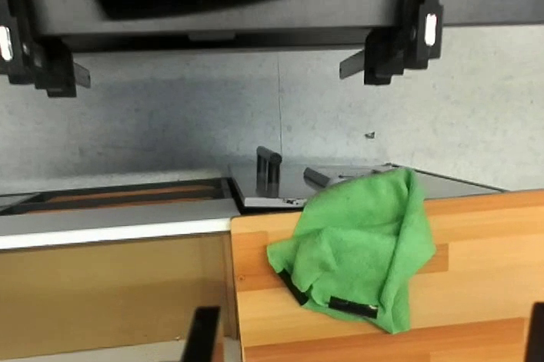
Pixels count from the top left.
Question: If I'm looking through this camera, how far away is the towel at column 359, row 243? Report lengths in centimeters. Answer in a sentence.
Answer: That's 54.0 centimetres.

Question: How far does the counter at column 505, row 264 lie from the point of view of this shot? Report lengths in centimeters. Tell me briefly.
Answer: Roughly 59.3 centimetres.

Question: How wide is the towel at column 359, row 243, so I know how far to open the claw? Report lengths in centimeters. Tell me briefly.
Answer: Approximately 13.3 centimetres.

